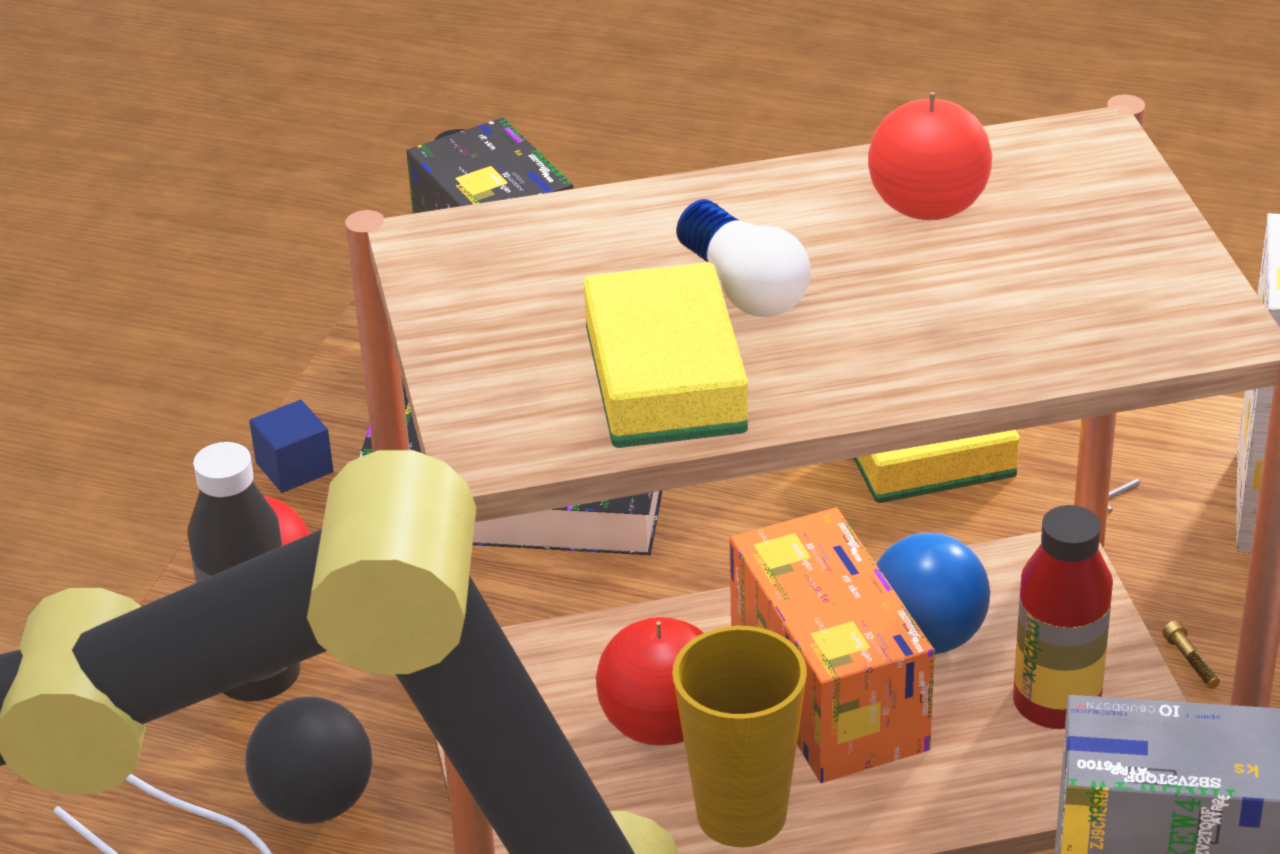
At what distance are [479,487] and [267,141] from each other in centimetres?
235.3

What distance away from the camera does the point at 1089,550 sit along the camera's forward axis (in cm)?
142.9

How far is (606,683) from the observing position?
1.468 meters

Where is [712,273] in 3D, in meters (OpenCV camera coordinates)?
(0.034, -0.071, 1.289)

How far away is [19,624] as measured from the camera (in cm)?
281.5

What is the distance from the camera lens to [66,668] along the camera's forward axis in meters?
1.204

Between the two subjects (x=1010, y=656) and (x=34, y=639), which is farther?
(x=1010, y=656)

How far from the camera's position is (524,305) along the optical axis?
1.325 metres

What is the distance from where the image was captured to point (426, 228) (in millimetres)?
1379

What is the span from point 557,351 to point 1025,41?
8.022ft

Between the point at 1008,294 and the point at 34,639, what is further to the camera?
the point at 1008,294

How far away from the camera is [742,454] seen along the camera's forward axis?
1235mm

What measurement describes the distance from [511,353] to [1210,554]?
52.1 centimetres

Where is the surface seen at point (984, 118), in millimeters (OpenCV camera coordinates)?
(432, -387, 3492)

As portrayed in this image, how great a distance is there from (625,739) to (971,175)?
370mm

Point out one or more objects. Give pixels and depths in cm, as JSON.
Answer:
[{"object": "block", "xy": [291, 446], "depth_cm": 167.7}, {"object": "cup", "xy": [740, 746], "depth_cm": 137.8}]

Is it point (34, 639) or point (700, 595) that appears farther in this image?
point (700, 595)

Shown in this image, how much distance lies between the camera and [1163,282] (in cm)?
132.2
